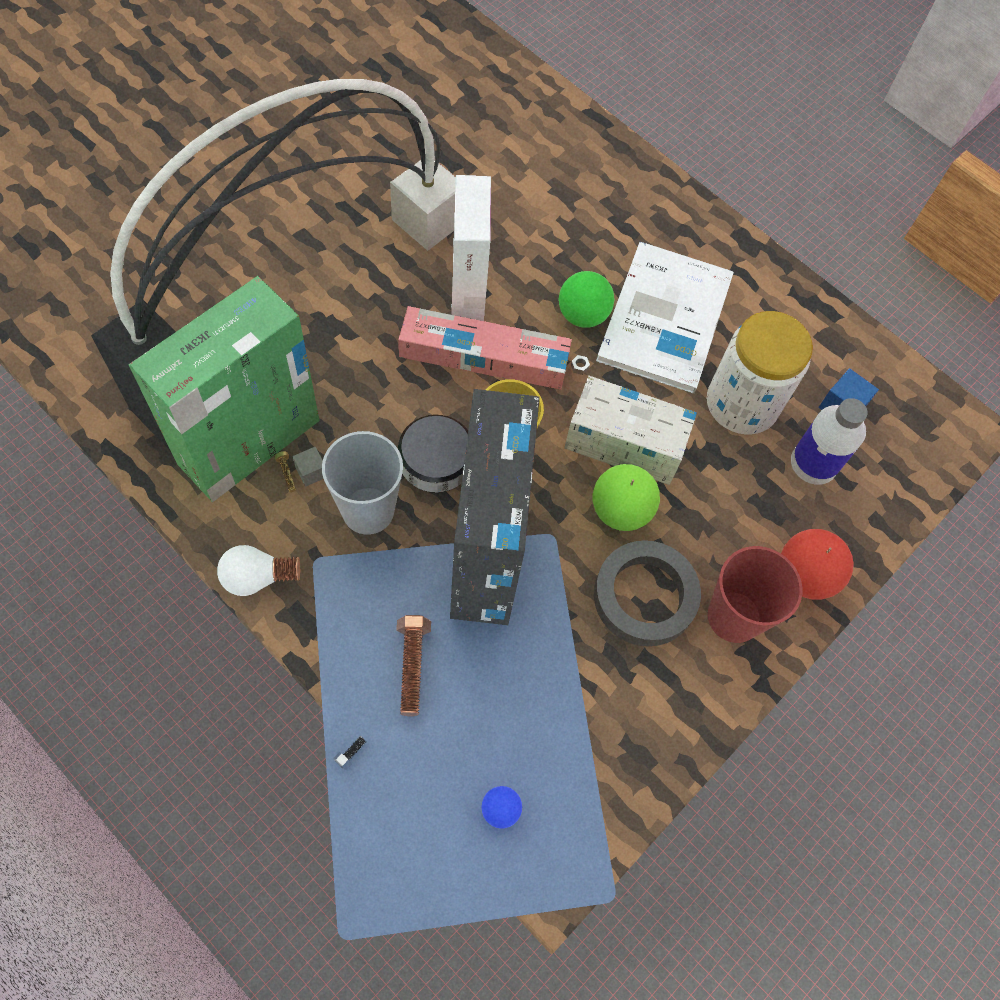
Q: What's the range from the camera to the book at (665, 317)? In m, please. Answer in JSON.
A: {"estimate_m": 1.30}
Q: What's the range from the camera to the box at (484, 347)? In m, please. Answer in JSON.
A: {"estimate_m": 1.23}
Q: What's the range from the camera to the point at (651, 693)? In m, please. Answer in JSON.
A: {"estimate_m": 1.12}
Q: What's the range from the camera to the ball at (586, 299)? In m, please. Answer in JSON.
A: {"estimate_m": 1.24}
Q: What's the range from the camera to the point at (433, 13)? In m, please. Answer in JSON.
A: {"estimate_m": 1.50}
